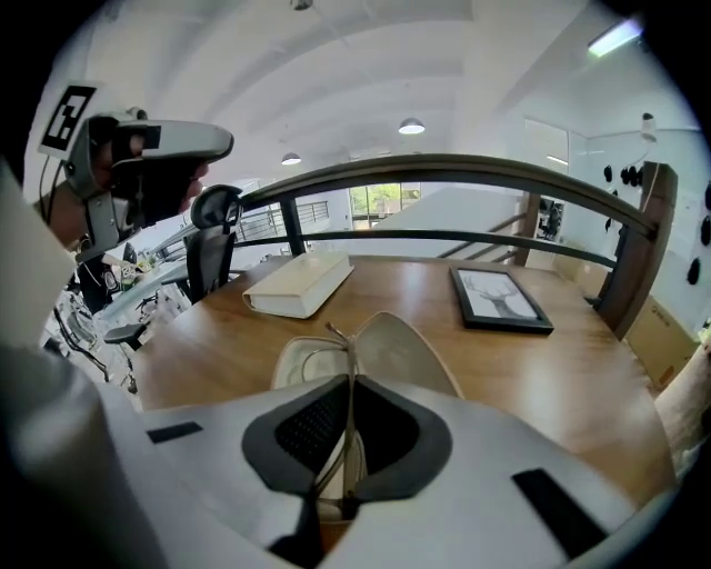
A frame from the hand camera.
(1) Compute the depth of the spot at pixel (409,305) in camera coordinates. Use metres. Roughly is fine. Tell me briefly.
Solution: 0.27 m.
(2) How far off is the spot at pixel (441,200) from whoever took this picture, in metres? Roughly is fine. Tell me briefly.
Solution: It's about 1.54 m away.
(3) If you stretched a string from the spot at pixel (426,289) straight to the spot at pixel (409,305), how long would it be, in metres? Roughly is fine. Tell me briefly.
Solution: Just about 0.06 m.
